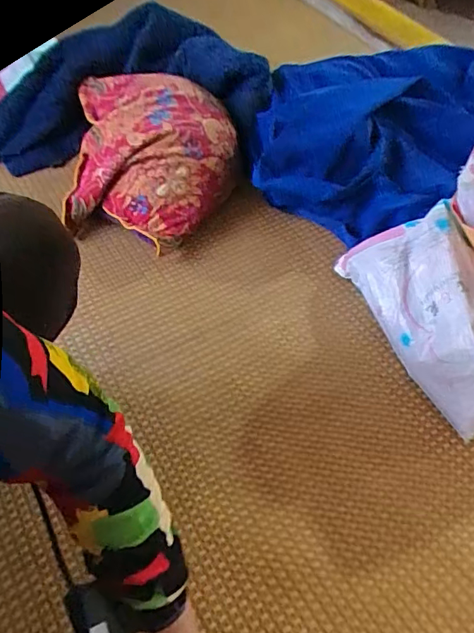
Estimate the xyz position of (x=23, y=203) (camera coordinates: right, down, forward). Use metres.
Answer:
(-0.229, -0.121, 0.531)

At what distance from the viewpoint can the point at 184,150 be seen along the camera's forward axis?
91.3 centimetres

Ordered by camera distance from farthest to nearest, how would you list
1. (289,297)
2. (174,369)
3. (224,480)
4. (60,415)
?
(289,297)
(174,369)
(224,480)
(60,415)

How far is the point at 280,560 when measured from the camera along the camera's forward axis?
0.632 metres

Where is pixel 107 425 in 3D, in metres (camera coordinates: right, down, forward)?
(-0.095, 0.080, 0.363)

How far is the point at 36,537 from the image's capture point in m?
0.479

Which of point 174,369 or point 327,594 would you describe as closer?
point 327,594

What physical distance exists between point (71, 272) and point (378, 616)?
0.545 m

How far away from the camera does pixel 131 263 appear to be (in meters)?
0.935

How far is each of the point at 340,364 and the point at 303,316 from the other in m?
0.108

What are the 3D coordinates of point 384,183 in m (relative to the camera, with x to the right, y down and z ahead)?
(0.268, -0.242, 0.902)

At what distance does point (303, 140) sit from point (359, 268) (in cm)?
30.9

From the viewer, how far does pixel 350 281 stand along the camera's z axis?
35.60 inches

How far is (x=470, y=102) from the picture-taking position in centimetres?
101.1

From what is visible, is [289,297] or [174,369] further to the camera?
[289,297]

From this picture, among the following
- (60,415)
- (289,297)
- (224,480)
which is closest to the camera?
(60,415)

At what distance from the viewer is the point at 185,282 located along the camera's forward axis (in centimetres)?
90.7

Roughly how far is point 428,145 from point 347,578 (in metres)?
0.809

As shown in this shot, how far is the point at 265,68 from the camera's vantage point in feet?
3.312

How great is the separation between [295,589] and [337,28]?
1.813 metres

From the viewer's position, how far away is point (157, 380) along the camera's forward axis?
0.786 m

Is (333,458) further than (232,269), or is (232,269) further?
(232,269)

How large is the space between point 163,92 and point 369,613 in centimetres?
95.9
